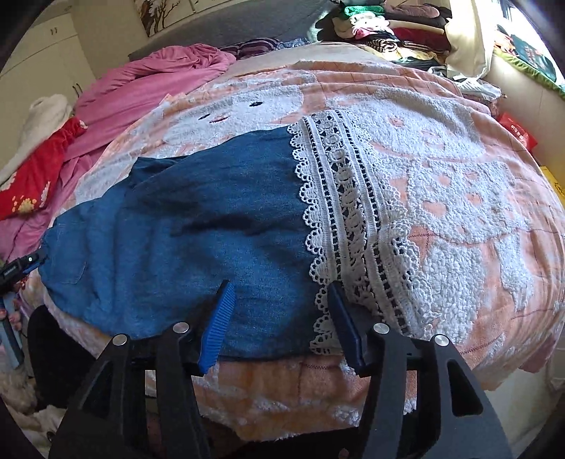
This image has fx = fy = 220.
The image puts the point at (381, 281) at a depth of 9.8 cm.
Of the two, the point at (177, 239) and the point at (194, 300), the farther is the point at (177, 239).
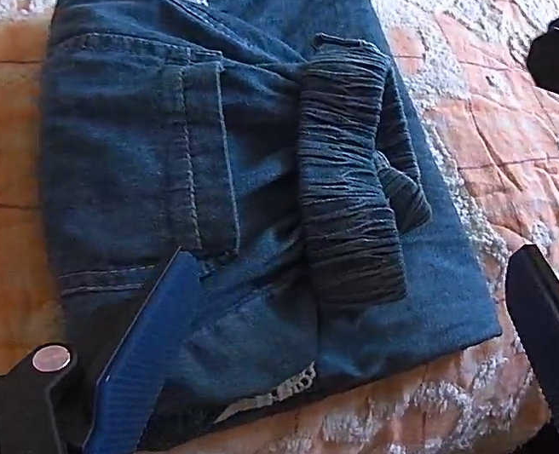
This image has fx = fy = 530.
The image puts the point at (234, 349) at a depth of 16.1 cm.
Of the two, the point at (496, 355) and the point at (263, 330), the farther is the point at (496, 355).
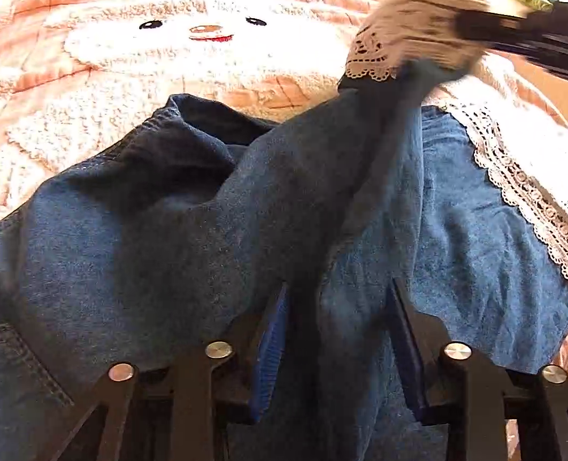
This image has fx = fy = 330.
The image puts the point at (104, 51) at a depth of 23.9 cm.
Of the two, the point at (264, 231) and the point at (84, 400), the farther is the point at (264, 231).
